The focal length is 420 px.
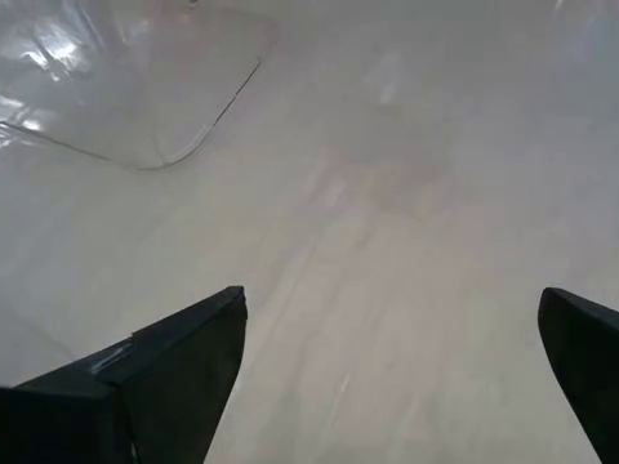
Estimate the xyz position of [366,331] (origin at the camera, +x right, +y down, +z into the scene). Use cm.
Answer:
(2.5, 4.4, 18.1)

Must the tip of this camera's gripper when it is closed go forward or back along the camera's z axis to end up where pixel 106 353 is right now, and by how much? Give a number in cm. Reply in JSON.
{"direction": "back", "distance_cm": 3.5}

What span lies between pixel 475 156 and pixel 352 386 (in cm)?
14.3

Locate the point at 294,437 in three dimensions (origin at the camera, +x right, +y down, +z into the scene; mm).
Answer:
(-5, 80, 162)

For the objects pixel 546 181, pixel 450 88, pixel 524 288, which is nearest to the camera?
pixel 524 288

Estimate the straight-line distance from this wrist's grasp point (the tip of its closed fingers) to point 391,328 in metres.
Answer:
0.078

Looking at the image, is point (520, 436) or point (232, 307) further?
point (520, 436)

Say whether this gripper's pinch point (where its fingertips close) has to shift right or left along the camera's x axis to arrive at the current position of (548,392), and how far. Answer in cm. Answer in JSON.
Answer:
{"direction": "right", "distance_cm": 7.9}

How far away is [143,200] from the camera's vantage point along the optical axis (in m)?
0.225

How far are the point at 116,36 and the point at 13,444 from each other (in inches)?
12.45

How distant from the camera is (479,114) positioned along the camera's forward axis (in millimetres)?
245

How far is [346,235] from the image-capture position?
207 millimetres

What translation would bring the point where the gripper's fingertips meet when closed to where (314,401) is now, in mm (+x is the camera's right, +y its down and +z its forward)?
(-17, 48, 60)

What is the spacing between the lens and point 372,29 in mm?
292

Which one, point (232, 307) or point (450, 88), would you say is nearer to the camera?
point (232, 307)

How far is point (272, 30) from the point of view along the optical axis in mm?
296

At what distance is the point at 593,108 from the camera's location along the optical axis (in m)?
0.244

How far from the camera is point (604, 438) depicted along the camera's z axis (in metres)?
0.076

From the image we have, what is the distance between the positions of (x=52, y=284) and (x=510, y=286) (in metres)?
0.214

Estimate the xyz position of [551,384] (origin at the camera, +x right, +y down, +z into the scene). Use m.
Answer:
(0.101, 0.064, 0.164)

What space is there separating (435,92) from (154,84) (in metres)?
0.177

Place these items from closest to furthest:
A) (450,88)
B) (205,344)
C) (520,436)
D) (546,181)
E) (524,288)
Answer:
(205,344) < (520,436) < (524,288) < (546,181) < (450,88)

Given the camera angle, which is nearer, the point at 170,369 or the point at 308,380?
the point at 170,369

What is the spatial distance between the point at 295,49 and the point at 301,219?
13.6cm

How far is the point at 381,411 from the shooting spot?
164mm

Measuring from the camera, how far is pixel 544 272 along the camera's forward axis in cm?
19.0

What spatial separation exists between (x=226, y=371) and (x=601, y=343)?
0.078 m
